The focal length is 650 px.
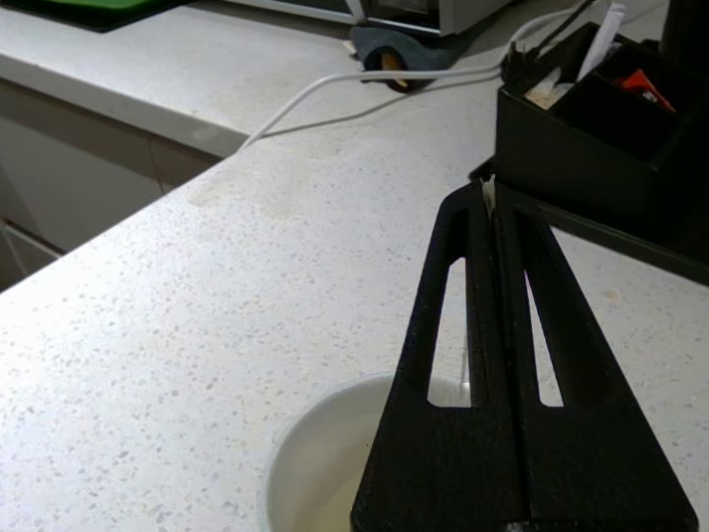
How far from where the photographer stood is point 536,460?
0.07 meters

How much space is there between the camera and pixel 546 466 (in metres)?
0.07

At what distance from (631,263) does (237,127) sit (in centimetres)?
38.4

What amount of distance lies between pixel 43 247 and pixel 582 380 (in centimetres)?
128.8

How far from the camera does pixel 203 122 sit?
65.3 centimetres

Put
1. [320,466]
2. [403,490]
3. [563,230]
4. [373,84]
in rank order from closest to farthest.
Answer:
[403,490], [320,466], [563,230], [373,84]

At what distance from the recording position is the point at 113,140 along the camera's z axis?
0.83 metres

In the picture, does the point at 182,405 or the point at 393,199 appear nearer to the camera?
the point at 182,405

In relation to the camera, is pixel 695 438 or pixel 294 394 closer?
pixel 695 438

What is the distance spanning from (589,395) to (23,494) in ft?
1.10

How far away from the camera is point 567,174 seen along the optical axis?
436 mm

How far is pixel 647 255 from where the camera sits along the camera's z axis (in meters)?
0.42

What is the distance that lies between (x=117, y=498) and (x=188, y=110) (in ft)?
1.41

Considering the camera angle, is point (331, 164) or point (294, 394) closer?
point (294, 394)

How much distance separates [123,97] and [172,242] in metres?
0.30

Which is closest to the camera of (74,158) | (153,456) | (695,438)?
(695,438)

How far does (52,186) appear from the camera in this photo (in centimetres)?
104.2

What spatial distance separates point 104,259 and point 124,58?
398 millimetres

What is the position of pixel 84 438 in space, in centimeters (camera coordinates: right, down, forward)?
(-14.2, 9.1, 36.8)

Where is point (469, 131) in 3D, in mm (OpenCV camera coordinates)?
(105, -122, 579)

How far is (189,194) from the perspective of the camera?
543 millimetres

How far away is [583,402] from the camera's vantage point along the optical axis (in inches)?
3.46

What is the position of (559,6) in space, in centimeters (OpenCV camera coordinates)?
(26.6, -33.8, 80.7)
